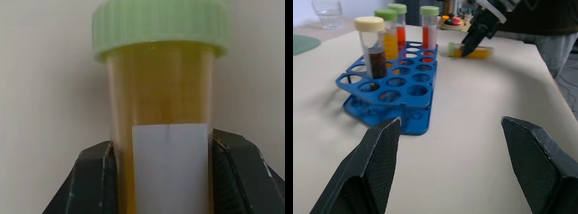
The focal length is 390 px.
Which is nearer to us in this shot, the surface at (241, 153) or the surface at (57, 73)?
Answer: surface at (241, 153)
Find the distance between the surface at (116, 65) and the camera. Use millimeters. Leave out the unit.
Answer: 90
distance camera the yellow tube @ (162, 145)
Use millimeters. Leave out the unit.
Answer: 84
